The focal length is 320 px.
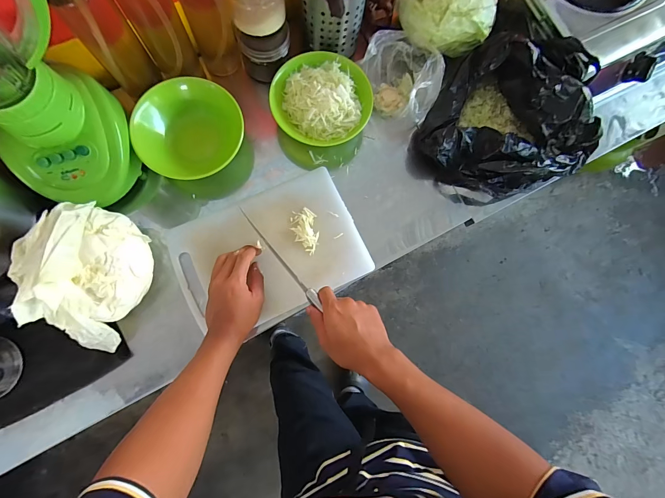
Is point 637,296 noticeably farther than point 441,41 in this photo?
Yes

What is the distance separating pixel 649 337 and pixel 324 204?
163.3cm

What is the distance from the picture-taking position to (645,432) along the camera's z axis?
4.214 ft

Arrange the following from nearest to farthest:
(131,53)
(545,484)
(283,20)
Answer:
(545,484) → (131,53) → (283,20)

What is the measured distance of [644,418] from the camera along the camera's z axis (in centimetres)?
129.0

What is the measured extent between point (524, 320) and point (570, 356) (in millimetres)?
236

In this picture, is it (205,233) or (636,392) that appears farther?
(636,392)

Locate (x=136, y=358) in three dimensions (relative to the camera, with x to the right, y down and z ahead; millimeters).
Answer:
(-319, 179, 513)

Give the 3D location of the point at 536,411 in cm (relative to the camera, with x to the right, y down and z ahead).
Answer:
(82.7, 66.0, 128.1)

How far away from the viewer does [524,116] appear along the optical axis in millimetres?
555

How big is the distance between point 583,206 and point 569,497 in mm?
1501

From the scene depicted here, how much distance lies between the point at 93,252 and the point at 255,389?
98.3 centimetres

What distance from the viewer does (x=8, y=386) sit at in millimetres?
465

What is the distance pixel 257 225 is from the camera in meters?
0.53

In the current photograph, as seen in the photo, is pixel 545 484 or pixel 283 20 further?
pixel 283 20

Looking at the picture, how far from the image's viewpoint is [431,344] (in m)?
1.30

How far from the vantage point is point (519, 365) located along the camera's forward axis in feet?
4.29

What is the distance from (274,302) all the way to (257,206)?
16.7 centimetres

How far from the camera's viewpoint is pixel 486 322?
1.33 m

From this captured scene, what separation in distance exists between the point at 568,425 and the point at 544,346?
32.0 cm

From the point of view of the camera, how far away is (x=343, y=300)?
45.7 centimetres

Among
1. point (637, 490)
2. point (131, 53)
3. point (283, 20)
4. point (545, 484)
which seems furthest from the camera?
point (637, 490)

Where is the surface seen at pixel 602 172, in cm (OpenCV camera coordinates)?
(119.2, -33.6, 139.3)
